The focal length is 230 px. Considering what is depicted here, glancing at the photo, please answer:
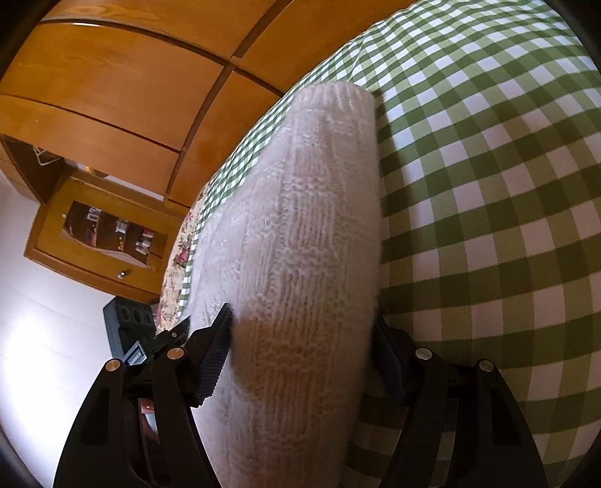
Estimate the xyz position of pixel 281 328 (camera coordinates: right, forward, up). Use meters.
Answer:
(-0.008, 0.093, -0.032)

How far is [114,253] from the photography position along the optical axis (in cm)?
236.2

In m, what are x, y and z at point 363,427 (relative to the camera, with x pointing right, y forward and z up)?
(0.033, 0.094, -0.093)

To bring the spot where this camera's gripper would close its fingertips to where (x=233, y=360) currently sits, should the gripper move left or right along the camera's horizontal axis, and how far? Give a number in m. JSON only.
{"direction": "left", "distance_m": 0.032}

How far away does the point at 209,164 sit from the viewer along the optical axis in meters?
0.702

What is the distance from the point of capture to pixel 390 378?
0.076 m

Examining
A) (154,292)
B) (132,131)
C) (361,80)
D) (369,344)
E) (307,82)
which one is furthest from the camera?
(154,292)

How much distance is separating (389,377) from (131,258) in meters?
3.356

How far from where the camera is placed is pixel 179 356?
0.072 metres

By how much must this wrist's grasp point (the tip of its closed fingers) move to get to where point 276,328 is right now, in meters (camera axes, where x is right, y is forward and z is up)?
(-0.011, -0.036, 0.004)

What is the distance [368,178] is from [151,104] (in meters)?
0.647

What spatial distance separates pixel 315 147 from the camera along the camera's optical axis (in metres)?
0.122

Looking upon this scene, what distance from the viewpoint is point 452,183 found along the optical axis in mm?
97

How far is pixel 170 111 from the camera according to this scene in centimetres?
47.0

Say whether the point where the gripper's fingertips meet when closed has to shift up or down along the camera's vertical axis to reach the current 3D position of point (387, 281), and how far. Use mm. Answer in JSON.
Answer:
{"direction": "up", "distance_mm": 20}

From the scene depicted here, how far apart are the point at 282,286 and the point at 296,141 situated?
0.087 metres

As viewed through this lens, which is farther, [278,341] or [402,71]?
[402,71]

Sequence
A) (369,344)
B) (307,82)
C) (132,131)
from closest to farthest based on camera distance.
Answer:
(369,344), (307,82), (132,131)

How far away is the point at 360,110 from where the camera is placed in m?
0.147

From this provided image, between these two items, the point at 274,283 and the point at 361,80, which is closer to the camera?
the point at 274,283

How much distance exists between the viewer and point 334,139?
0.126 m

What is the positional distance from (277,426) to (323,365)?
0.034 metres

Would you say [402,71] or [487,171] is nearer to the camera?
[487,171]

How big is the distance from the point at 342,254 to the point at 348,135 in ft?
0.264

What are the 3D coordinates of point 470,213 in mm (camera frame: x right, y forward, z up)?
(79, 86, 17)

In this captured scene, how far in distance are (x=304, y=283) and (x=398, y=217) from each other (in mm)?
66

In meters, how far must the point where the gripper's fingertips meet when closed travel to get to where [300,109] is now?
0.143
